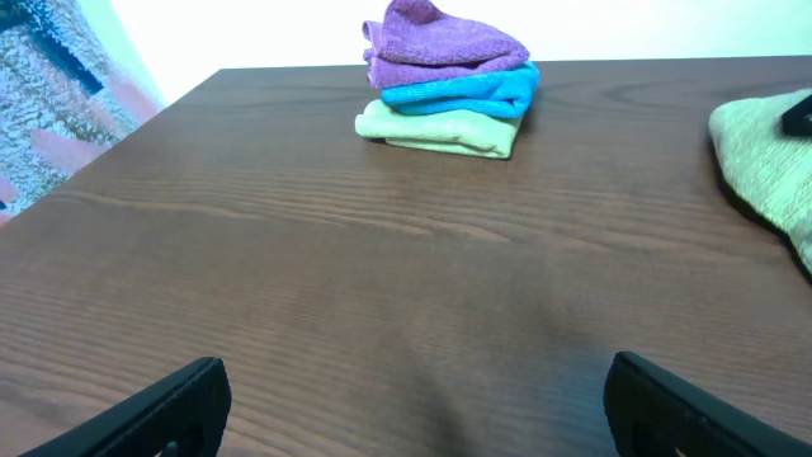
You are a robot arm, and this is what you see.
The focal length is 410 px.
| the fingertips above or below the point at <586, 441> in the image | Above. |
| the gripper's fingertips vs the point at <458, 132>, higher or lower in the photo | Lower. |
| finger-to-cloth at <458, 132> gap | 31.8 cm. |
